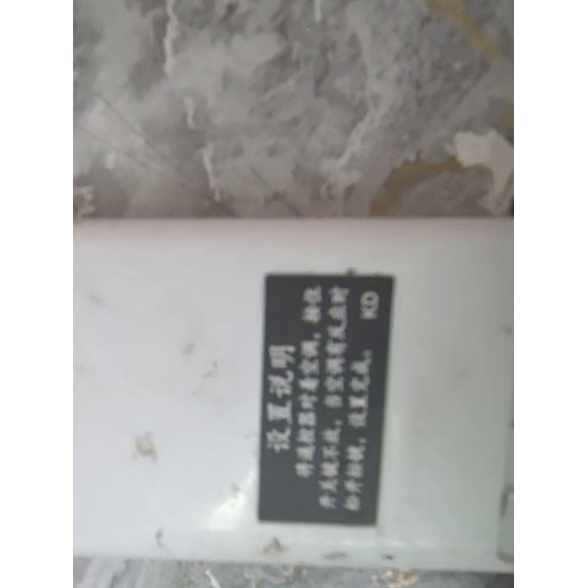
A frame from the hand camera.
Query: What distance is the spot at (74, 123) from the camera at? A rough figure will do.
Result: 11 cm
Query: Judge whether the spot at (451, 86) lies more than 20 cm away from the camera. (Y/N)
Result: N
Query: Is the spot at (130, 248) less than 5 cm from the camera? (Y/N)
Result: N
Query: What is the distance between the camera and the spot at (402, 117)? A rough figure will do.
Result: 11 cm
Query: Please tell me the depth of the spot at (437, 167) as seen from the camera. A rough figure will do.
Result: 11 cm
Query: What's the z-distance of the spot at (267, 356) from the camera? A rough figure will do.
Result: 9 cm
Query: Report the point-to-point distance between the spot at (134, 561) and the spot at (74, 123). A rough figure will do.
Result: 8 cm
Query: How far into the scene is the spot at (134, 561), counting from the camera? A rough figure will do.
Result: 10 cm
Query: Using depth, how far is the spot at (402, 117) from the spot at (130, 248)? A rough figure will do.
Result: 5 cm
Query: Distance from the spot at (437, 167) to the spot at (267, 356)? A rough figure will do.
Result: 4 cm
